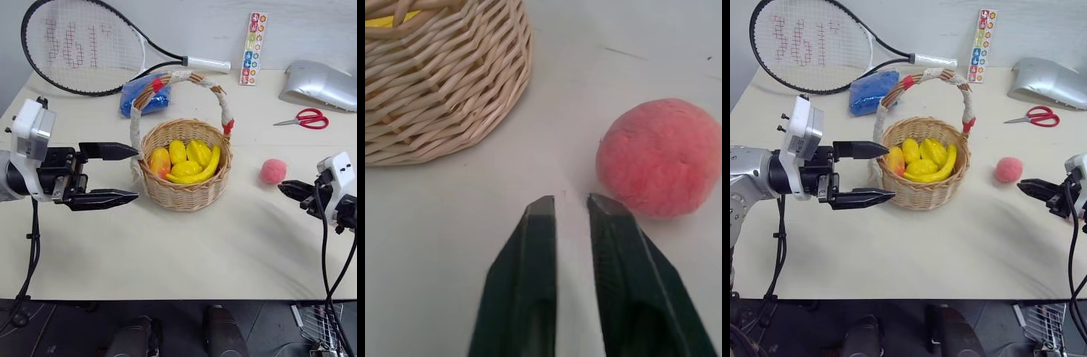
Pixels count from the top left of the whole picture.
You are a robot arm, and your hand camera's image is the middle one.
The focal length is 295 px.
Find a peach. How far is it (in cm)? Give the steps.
Pixel: (662, 156)
Opposite edges: (613, 123), (712, 189)
Apparent size = √((712 - 613)² + (189 - 123)²) = 119 px
Actual size ≈ 5.8 cm
Distance from the camera = focal length × actual size / apparent size = 295 × 5.8 / 119 = 14.4 cm
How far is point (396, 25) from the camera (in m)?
0.135
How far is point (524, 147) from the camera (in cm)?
21.5
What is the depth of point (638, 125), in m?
0.143
